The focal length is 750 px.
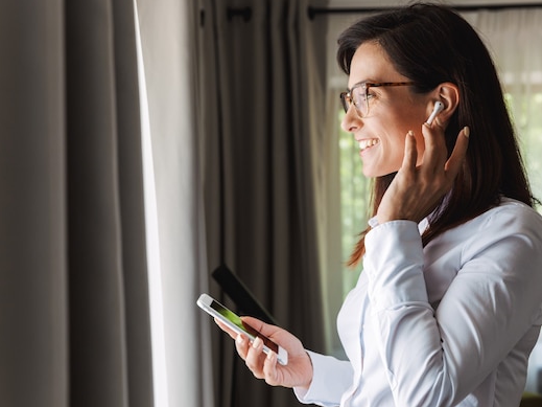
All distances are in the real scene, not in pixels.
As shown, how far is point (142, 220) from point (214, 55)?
2790 mm

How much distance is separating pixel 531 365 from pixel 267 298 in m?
1.35

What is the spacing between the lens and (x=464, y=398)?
93 centimetres

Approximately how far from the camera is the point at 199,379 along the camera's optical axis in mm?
1896

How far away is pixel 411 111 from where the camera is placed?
3.79 feet

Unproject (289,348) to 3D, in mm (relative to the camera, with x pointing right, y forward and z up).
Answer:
(36, 1461, -281)

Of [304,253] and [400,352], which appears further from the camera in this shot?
[304,253]

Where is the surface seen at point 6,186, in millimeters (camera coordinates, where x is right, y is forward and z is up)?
(-237, 684, 15)

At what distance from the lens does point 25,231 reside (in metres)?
0.69

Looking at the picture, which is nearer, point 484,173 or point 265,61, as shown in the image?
point 484,173

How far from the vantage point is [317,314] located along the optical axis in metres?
3.59

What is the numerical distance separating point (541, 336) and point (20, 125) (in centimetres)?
354

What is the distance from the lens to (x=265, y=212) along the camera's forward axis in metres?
3.68

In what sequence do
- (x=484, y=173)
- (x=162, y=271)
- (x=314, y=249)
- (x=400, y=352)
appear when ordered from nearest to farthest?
(x=400, y=352), (x=484, y=173), (x=162, y=271), (x=314, y=249)

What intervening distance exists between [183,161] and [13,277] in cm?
122

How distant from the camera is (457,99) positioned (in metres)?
1.14

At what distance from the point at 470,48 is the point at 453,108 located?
97 millimetres

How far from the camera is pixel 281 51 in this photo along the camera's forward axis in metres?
3.68

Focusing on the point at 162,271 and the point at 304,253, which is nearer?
the point at 162,271

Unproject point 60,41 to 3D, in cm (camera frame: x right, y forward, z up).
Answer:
(-21, 74, 16)

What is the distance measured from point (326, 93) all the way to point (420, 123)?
2.61m

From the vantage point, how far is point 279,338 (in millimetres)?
1459

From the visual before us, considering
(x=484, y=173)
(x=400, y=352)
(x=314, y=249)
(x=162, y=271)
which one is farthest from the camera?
(x=314, y=249)
